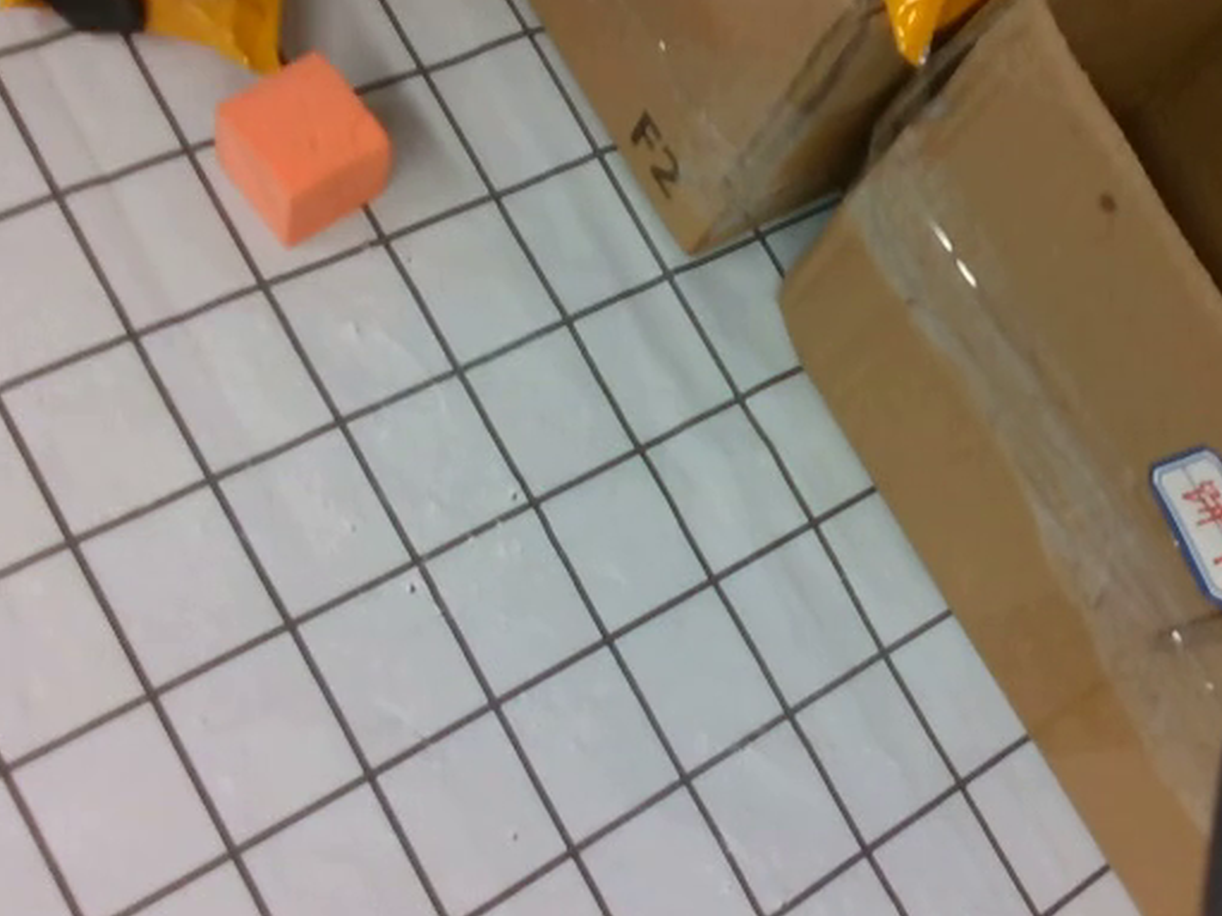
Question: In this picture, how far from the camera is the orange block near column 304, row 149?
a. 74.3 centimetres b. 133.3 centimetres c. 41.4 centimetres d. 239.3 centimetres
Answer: c

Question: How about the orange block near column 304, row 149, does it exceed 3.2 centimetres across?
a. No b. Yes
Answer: b

